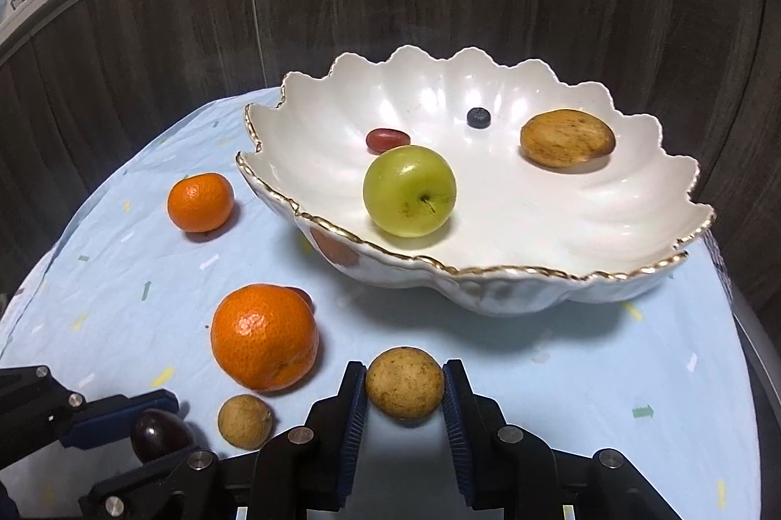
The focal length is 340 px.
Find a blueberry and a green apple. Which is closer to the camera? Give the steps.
Blueberry: at (479, 117), depth ≈ 26.9 cm
Green apple: at (410, 191), depth ≈ 15.7 cm
Depths: 15.7 < 26.9
Answer: green apple
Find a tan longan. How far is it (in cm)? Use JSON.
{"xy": [405, 390], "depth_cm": 10.6}
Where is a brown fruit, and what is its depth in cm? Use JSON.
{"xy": [567, 139], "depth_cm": 21.3}
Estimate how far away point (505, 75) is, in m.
0.266
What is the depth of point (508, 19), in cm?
41.7
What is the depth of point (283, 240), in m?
0.196
